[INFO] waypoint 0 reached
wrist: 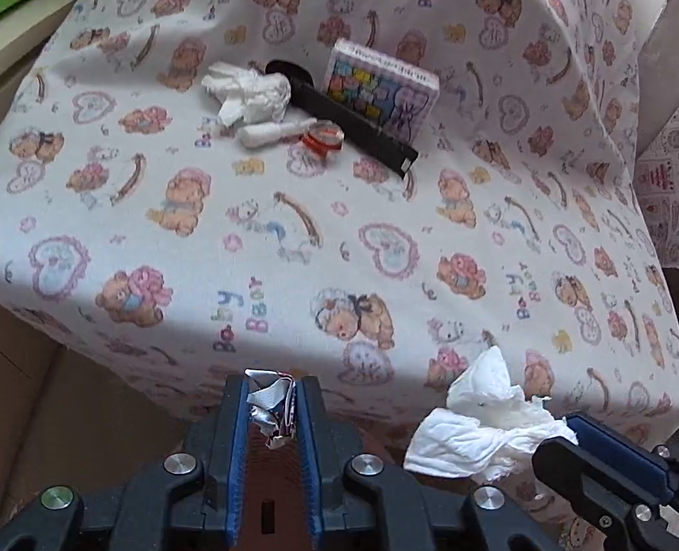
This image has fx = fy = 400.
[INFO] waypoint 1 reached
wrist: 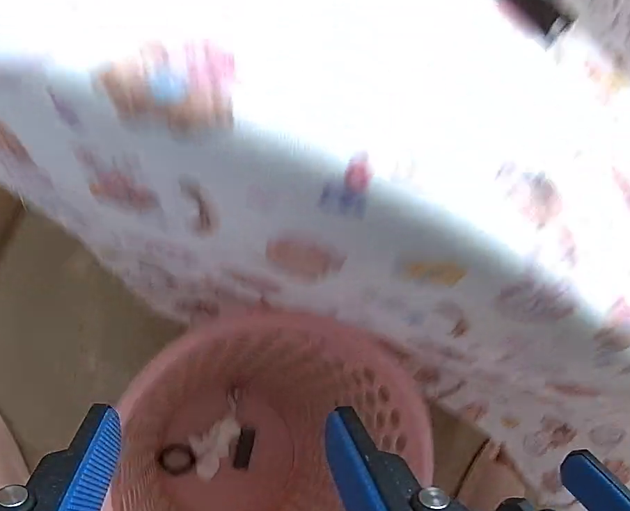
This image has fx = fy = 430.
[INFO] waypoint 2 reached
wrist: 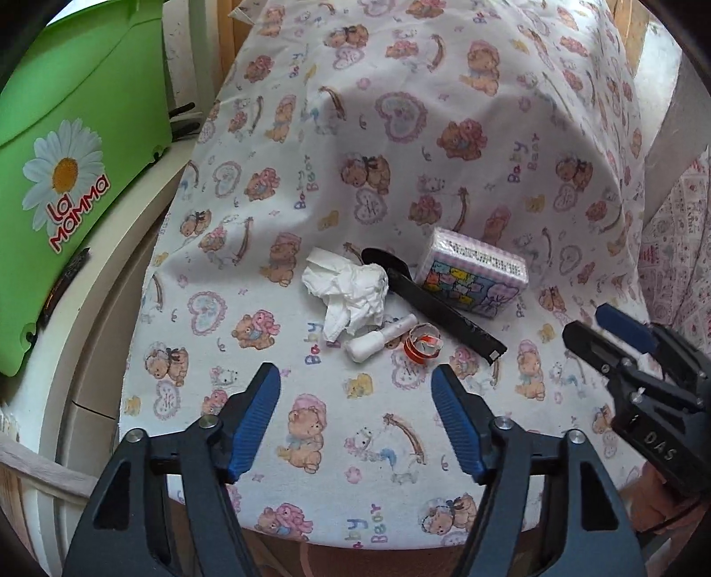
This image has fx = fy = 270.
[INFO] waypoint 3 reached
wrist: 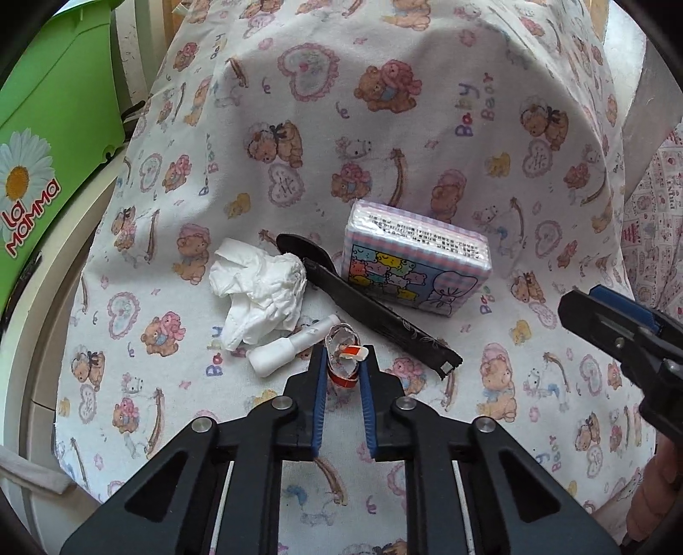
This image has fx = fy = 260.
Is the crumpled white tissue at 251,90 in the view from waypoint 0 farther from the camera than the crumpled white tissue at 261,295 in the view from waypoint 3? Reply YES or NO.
YES.
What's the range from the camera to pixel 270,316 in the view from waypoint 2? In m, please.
Approx. 0.187 m.
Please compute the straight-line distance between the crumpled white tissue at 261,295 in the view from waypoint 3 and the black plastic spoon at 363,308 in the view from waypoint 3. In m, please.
Approx. 0.054 m.
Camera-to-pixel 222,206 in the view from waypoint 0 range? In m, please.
Approx. 0.198 m.
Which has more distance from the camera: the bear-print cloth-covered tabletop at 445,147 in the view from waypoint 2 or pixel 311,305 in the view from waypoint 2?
Pixel 311,305 in the view from waypoint 2.
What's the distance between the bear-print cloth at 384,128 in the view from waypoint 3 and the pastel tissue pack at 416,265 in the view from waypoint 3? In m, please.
Approx. 0.074 m.
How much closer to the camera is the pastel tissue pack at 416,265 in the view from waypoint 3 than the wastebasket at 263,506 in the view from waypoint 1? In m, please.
0.308 m.
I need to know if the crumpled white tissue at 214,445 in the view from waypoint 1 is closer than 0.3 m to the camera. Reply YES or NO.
NO.
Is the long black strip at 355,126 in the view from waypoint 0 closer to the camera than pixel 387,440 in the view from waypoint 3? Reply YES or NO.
NO.
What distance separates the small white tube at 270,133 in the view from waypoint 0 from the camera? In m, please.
Approx. 0.229 m.
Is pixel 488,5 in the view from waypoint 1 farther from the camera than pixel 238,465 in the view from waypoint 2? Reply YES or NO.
YES.
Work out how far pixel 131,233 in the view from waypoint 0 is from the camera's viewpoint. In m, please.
Approx. 0.173 m.
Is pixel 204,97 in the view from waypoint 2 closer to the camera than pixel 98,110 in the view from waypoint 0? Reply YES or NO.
NO.
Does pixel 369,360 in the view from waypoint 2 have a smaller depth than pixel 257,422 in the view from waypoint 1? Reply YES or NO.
YES.
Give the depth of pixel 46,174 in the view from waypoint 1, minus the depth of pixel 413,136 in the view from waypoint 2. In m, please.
-0.038 m.
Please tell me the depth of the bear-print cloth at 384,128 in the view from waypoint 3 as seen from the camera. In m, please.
Approx. 0.119 m.
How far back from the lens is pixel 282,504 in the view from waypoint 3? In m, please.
Approx. 0.091 m.
